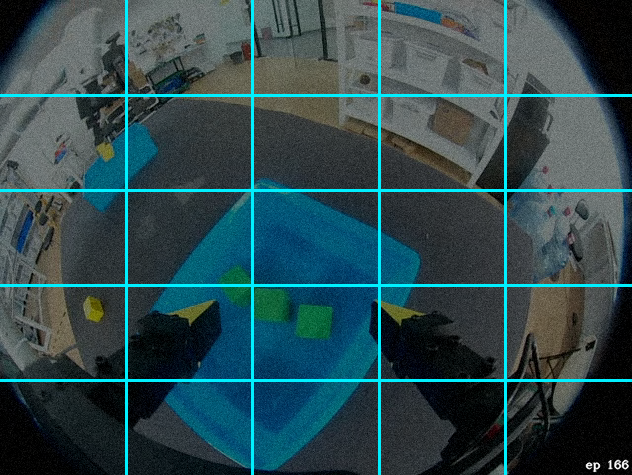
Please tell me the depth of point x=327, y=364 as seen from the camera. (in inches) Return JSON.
{"estimate_in": 6.8}
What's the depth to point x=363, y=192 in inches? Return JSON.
{"estimate_in": 10.7}
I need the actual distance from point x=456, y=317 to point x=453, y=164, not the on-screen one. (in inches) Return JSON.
{"estimate_in": 58.0}
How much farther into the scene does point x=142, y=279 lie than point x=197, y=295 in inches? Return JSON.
{"estimate_in": 2.1}
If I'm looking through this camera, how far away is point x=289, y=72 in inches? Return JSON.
{"estimate_in": 88.4}
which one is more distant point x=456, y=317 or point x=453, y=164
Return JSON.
{"estimate": "point x=453, y=164"}
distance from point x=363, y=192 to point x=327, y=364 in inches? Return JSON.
{"estimate_in": 8.5}
